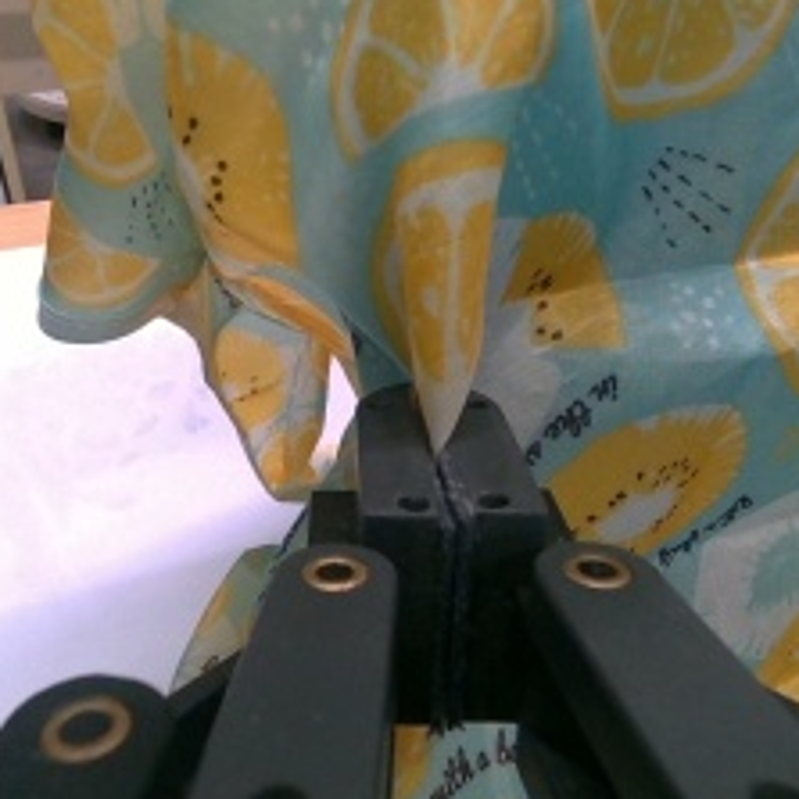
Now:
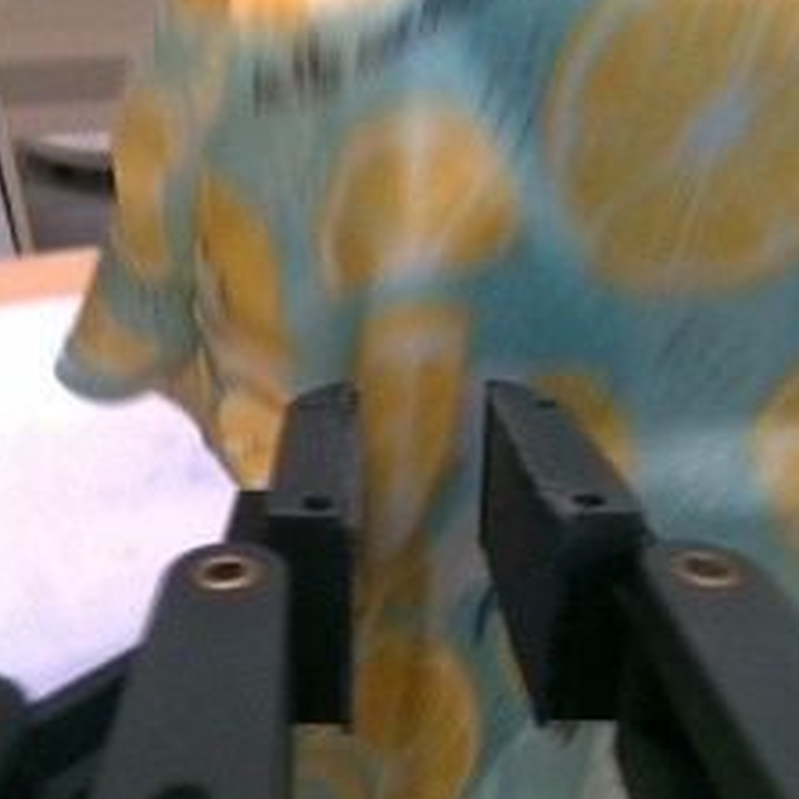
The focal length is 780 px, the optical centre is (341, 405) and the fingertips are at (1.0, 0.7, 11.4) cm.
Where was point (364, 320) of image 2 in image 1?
[395, 177]
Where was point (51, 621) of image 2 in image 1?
[42, 572]
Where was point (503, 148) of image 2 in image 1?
out of view
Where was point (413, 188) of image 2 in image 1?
[441, 11]
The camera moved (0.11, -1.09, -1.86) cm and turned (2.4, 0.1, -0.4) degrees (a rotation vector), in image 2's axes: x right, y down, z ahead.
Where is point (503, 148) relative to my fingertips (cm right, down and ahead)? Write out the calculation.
Match in image 1: out of view, so can't triangulate
Depth: about 12.6 cm
Right of the camera = (x - centre x) * depth / focal length = (503 - 341) * 12.6 / 780 = 2.6 cm
Down from the camera = (y - centre y) * depth / focal length = (148 - 405) * 12.6 / 780 = -4.2 cm
Offset = (right, down, depth) - fingertips = (2.6, -4.2, 12.6) - (1.0, 0.7, 11.4) = (1.6, -4.9, 1.2) cm
Between the fingers? no
